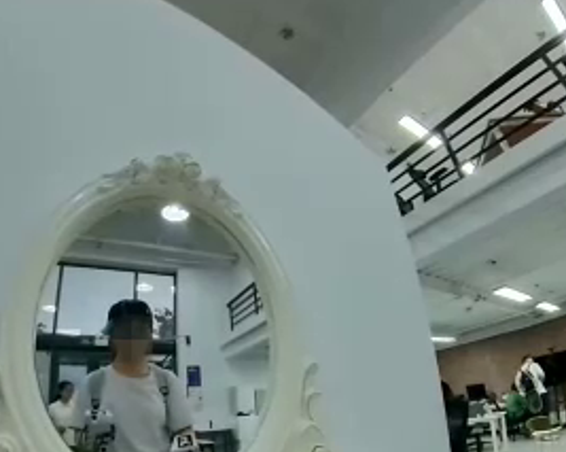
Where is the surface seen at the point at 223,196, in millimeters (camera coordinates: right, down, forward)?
(-130, -68, 713)

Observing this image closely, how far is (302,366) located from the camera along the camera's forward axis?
0.608 metres

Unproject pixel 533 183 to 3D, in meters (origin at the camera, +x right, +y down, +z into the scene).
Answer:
(2.341, -0.512, 2.709)

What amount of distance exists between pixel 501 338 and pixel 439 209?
18.712 feet

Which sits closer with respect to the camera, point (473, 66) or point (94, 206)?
point (94, 206)

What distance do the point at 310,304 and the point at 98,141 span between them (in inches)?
23.45

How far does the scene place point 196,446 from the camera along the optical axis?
444 millimetres

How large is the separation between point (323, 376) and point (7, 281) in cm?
63.9

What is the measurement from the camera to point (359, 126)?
193.10 inches

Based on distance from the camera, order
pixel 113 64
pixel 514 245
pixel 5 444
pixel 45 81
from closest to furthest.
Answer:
pixel 5 444 < pixel 45 81 < pixel 113 64 < pixel 514 245

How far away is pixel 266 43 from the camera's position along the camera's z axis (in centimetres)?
419.0

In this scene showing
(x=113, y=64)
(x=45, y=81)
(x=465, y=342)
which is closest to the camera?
(x=45, y=81)

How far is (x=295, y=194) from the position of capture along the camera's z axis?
0.926 meters

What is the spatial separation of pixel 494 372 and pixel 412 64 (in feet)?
22.399

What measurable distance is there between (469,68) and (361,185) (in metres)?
4.062

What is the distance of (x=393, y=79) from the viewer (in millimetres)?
4319

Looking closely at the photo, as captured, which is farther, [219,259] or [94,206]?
[219,259]

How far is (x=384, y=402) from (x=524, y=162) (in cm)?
302.2

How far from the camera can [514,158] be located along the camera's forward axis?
283.1 cm

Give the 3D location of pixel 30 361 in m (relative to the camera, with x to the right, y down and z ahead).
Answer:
(-0.385, 0.186, 0.371)

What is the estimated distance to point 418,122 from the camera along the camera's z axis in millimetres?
4827

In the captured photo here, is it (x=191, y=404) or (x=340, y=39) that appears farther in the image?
(x=340, y=39)

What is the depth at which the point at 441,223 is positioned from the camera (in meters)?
3.527
